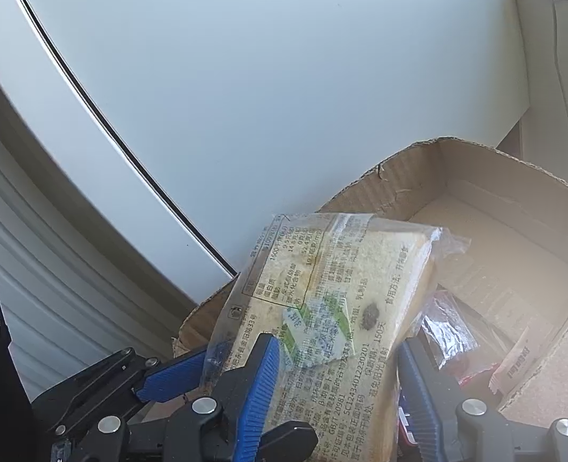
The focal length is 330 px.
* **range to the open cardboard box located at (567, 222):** 15.1 centimetres
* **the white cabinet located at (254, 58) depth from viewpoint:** 22.5 centimetres
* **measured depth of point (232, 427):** 6.9 centimetres
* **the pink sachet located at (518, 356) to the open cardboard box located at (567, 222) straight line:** 9.5 centimetres
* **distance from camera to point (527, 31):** 37.4 centimetres
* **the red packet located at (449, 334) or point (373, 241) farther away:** The red packet located at (449, 334)
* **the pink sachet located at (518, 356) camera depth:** 13.6 centimetres
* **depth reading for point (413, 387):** 8.6 centimetres
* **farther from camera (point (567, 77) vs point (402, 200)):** Point (567, 77)
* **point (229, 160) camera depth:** 24.6 centimetres
